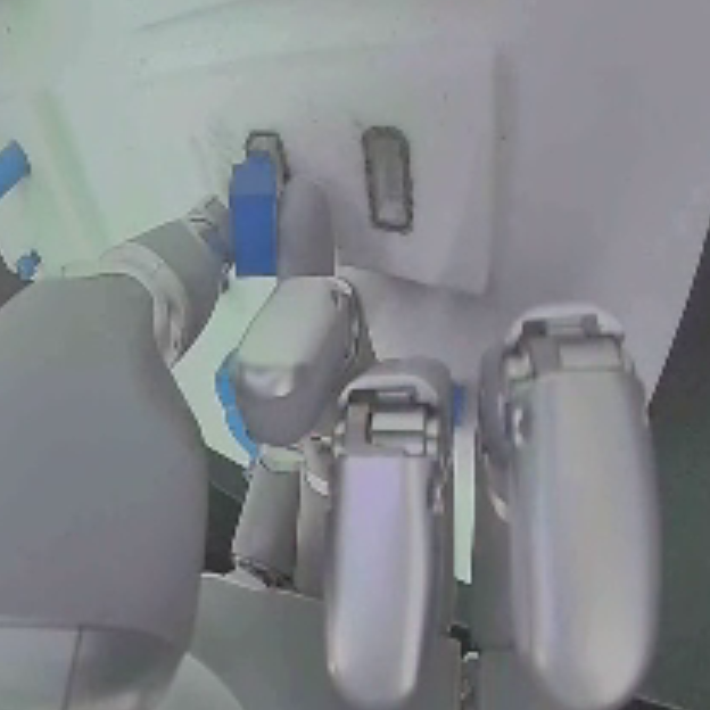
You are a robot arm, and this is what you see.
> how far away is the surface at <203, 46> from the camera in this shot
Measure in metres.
roughly 0.11 metres
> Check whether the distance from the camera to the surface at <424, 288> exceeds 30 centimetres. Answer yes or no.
no
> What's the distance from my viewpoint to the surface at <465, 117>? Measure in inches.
roughly 4 inches
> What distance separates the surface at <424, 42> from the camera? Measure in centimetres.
roughly 9 centimetres
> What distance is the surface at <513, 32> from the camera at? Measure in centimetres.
roughly 9 centimetres
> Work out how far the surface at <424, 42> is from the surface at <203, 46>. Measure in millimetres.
roughly 63 millimetres
